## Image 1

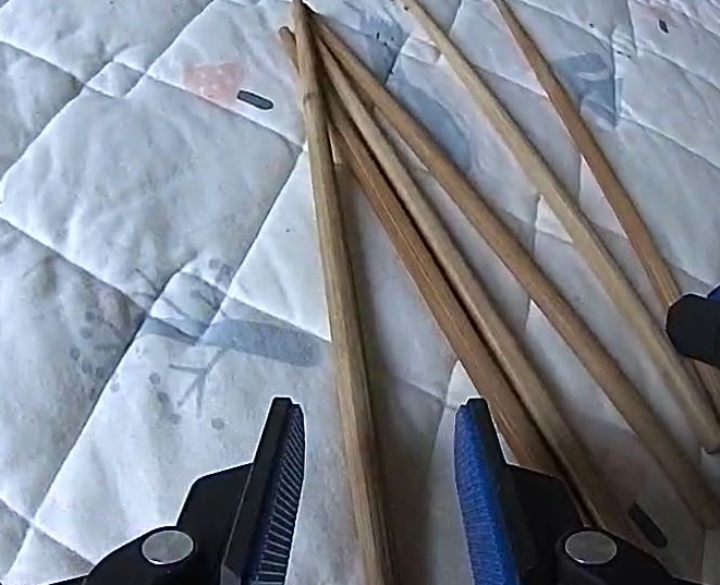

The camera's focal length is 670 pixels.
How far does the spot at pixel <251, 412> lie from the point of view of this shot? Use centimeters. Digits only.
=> 15.9
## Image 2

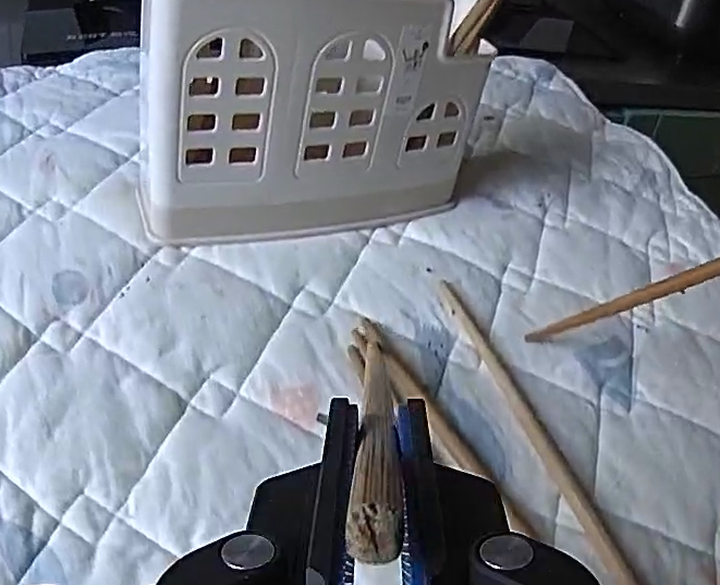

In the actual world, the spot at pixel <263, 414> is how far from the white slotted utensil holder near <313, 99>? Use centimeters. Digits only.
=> 15.6
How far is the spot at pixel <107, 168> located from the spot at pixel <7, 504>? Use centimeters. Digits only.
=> 23.9
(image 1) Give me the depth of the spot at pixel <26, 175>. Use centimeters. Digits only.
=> 18.6
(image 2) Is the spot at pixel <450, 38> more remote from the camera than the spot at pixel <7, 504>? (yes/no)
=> yes
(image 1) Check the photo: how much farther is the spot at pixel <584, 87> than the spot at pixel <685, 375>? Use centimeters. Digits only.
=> 9.1
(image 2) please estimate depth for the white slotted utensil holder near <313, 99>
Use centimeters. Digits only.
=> 32.8
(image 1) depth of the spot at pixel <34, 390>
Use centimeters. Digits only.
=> 14.9
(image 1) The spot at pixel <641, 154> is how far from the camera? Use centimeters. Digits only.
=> 26.0
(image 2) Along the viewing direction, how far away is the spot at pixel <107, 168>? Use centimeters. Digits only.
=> 40.1
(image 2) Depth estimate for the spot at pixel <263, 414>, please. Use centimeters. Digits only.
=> 28.5
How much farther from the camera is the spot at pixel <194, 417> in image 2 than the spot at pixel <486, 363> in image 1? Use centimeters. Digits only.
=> 10.0
